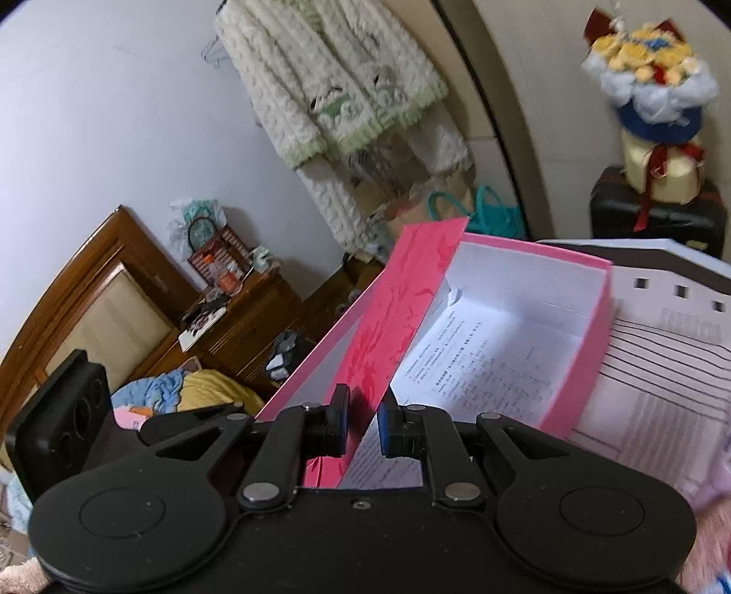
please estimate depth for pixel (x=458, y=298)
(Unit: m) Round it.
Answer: About 0.40 m from the camera.
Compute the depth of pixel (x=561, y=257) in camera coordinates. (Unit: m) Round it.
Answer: It's about 0.23 m away.
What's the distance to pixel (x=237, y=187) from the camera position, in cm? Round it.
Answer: Its depth is about 132 cm.
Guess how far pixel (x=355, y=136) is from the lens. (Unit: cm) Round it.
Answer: Somewhere near 84 cm.
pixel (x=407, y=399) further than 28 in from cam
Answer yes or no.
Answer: no
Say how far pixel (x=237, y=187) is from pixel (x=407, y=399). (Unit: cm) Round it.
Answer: My estimate is 130 cm.
